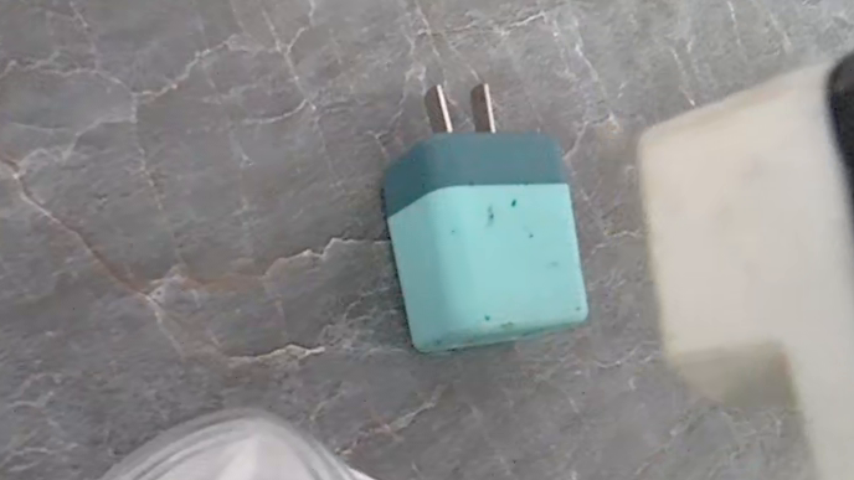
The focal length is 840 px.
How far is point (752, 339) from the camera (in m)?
0.071
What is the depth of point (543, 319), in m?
0.197
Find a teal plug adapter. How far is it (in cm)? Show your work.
Position in the image: (479, 199)
Edges: (467, 132), (500, 341)
Size in pixels = sqrt((500 - 467)^2 + (341 - 132)^2) = 212 px
Physical size ≈ 4.6 cm
Depth = focal length * physical size / size in pixels = 840 * 4.6 / 212 = 18.2 cm
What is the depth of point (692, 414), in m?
0.249
